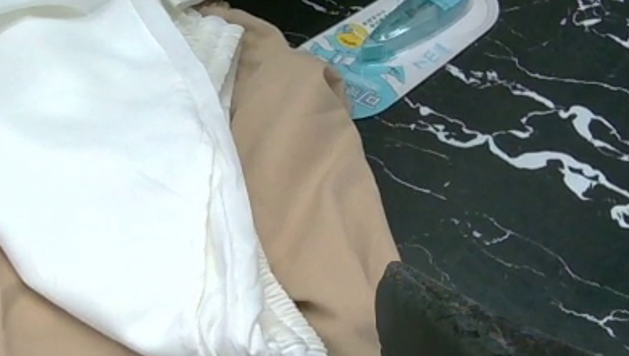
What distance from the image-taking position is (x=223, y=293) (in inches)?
12.24

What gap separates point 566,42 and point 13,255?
0.380 meters

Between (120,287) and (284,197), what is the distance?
10.2cm

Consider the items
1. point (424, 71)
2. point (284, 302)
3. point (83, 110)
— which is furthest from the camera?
point (424, 71)

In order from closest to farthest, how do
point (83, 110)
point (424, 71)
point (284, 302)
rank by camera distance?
1. point (284, 302)
2. point (83, 110)
3. point (424, 71)

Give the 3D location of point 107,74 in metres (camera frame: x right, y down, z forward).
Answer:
(-0.122, -0.061, 0.397)

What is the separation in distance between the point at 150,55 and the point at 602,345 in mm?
286

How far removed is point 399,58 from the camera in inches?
19.26

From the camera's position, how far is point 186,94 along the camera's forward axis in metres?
0.389

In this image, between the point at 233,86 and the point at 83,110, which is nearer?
the point at 83,110

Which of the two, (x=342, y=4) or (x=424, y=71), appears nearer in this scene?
(x=424, y=71)

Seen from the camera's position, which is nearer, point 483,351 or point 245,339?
point 483,351

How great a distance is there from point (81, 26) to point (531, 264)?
0.296 meters

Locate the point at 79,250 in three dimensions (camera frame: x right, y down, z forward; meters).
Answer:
(-0.116, 0.036, 0.330)

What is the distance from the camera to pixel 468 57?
49.4cm

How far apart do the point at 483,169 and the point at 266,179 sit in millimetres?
138

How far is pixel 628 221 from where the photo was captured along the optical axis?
1.378ft

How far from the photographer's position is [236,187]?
13.71 inches

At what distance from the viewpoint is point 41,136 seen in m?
0.367

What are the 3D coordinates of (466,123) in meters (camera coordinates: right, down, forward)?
(0.092, -0.034, 0.460)

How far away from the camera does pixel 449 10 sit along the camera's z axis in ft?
1.675

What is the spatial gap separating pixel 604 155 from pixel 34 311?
1.106ft

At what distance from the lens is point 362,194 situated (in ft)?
1.257
